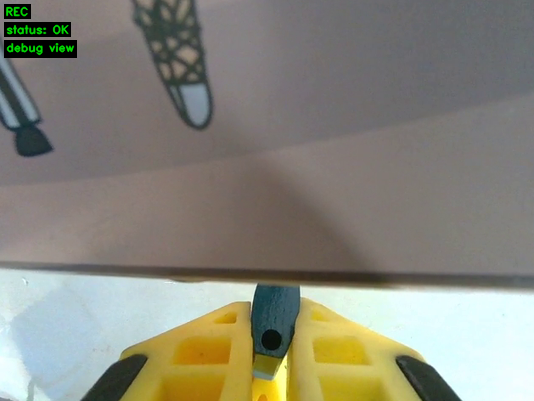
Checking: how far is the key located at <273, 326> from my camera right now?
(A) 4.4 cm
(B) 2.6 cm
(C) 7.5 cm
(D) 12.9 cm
C
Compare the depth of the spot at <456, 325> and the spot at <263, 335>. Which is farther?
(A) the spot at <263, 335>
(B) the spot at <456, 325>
B
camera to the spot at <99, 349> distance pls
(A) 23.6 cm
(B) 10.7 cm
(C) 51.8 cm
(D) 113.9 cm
A
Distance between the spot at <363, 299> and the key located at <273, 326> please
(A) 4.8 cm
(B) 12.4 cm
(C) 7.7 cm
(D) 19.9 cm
C
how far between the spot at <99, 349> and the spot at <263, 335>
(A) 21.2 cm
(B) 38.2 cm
A
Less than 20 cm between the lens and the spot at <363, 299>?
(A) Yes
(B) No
A
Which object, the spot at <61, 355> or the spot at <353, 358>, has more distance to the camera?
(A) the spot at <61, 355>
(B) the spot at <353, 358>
A
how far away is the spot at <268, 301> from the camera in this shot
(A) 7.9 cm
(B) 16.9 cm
A
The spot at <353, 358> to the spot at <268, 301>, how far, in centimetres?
2.2 cm
